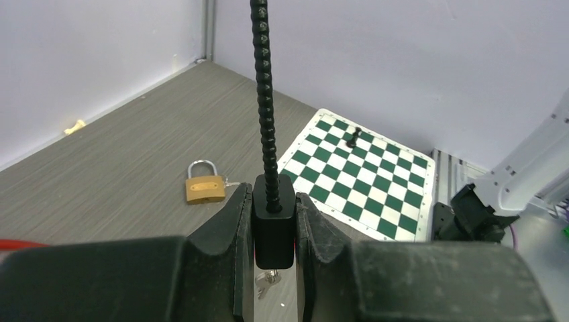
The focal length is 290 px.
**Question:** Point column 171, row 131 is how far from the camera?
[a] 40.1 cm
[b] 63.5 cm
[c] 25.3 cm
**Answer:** [b] 63.5 cm

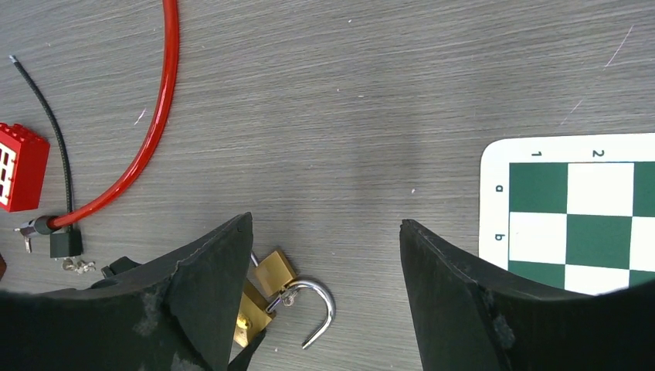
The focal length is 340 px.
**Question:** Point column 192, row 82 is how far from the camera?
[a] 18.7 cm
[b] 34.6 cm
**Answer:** [b] 34.6 cm

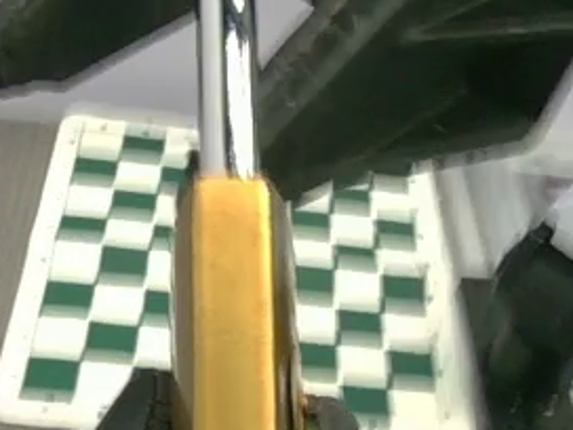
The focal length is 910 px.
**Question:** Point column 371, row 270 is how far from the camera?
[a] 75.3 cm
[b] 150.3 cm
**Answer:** [a] 75.3 cm

